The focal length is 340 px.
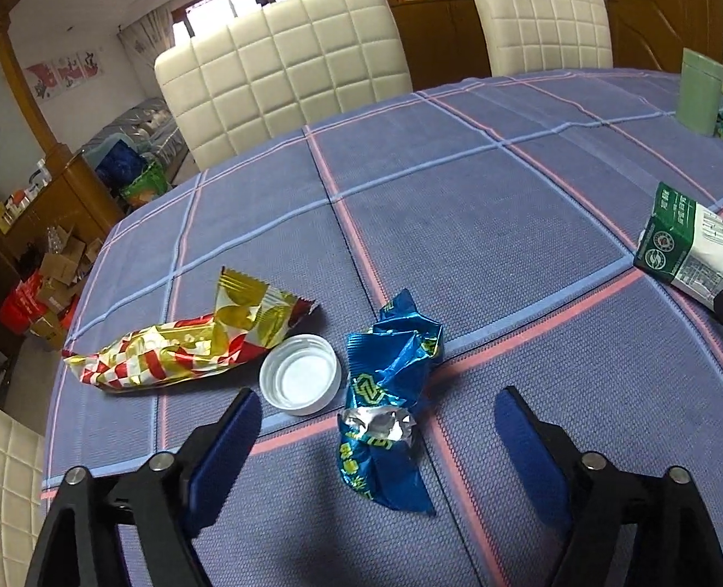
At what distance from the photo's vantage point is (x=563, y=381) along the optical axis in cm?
12.7

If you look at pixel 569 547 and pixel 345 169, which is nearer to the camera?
pixel 569 547

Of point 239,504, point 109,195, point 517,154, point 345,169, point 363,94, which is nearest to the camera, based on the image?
point 239,504

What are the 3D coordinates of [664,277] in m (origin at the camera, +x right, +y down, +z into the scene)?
(0.172, -0.012, 0.135)

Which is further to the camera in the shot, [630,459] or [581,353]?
[581,353]

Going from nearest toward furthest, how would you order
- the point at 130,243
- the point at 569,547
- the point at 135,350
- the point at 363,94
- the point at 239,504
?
the point at 569,547 → the point at 239,504 → the point at 135,350 → the point at 130,243 → the point at 363,94

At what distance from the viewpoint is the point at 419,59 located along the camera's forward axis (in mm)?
575

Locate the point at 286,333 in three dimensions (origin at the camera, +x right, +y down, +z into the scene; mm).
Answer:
(-38, 20, 167)

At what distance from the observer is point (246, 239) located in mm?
258

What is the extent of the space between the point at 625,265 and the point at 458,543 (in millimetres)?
173

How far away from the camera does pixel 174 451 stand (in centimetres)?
15.3

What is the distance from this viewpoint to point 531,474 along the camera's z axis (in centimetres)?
7.4

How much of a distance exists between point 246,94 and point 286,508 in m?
0.551

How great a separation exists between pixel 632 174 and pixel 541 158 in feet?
0.277

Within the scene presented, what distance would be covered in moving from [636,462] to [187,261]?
332 mm

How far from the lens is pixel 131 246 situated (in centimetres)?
33.2

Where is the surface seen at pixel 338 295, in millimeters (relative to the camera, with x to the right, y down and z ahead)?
(-13, 1, 193)

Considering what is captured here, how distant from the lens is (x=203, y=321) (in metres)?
0.185

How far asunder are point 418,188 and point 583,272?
0.440 feet

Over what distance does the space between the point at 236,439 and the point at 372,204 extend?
19.4 centimetres

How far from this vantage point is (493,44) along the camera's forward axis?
0.500 meters

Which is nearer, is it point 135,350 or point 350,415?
point 350,415

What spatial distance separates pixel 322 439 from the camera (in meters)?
0.141
